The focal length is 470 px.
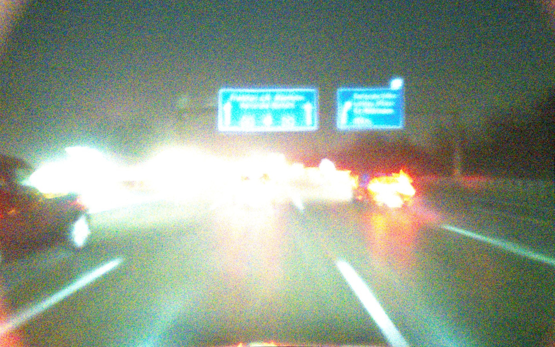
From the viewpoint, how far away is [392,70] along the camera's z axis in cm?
4377

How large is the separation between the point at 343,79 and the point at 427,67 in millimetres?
7735

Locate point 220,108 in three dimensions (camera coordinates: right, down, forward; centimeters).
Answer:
(-576, -559, 4374)

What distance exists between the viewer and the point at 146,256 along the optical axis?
828 cm

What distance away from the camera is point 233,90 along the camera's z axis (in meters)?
43.8

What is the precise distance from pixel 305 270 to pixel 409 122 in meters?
38.7

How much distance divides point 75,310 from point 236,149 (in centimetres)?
3892

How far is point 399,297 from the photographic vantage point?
5.87 meters

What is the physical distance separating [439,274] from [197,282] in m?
3.70

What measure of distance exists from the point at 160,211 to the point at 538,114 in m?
32.4

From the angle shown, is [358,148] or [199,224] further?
[358,148]

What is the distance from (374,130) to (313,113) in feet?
19.5

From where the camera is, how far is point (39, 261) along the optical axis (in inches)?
275

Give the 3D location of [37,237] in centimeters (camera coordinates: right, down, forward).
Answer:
(-366, 95, 698)

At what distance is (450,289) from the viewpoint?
621cm

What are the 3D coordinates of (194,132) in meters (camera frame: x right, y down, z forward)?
(-8.14, -3.42, 43.43)

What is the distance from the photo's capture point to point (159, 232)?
11.3m

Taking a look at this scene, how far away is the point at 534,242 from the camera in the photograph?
10362 mm

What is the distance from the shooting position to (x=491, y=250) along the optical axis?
925cm

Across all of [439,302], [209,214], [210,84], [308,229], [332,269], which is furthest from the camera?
[210,84]

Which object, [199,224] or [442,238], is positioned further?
[199,224]

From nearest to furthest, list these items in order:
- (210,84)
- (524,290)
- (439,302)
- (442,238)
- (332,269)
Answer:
(439,302) → (524,290) → (332,269) → (442,238) → (210,84)

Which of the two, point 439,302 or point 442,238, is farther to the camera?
point 442,238
